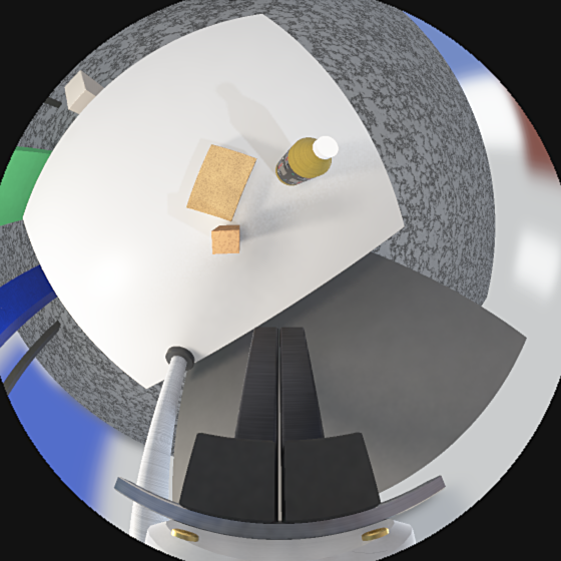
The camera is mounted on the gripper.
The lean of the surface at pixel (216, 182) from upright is 90 degrees.
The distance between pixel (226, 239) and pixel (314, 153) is 18 cm.
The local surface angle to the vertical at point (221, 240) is 90 degrees.
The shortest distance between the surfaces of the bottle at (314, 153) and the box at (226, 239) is 13 cm.
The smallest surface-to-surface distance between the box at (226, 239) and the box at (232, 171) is 1 cm.
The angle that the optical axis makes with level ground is 65 degrees.
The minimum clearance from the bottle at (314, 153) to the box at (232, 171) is 4 cm.
